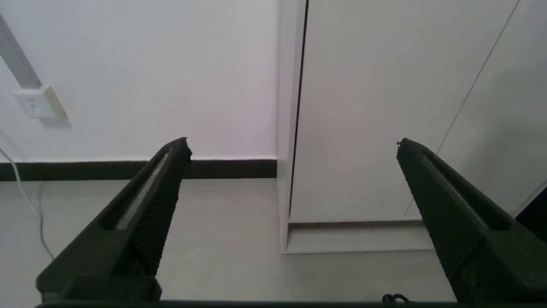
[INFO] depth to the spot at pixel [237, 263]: 72.7 centimeters
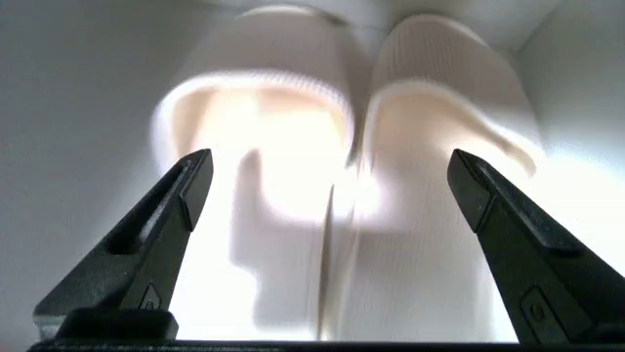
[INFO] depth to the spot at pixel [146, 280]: 7.8 centimeters
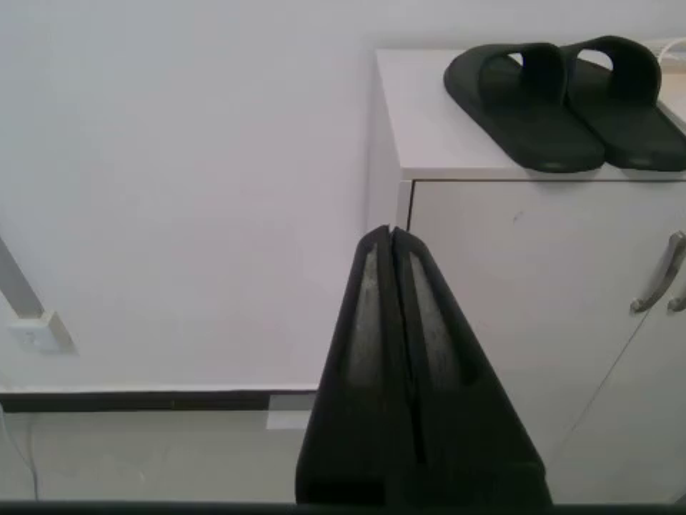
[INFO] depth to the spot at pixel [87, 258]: 80.2 centimeters
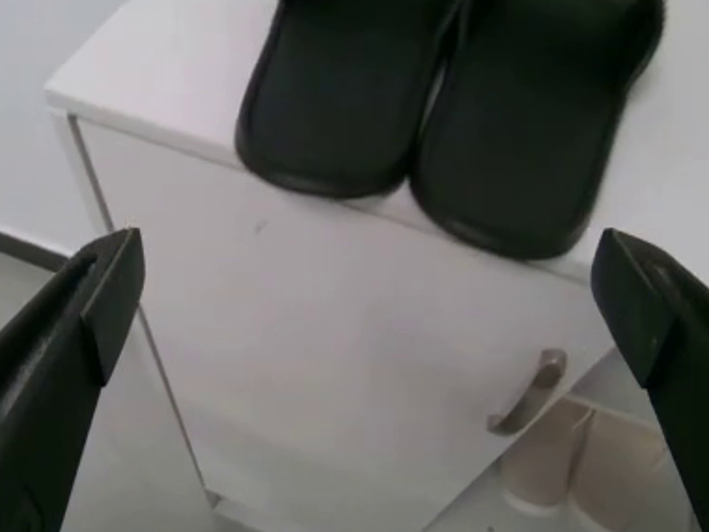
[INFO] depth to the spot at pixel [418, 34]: 30.8 centimeters
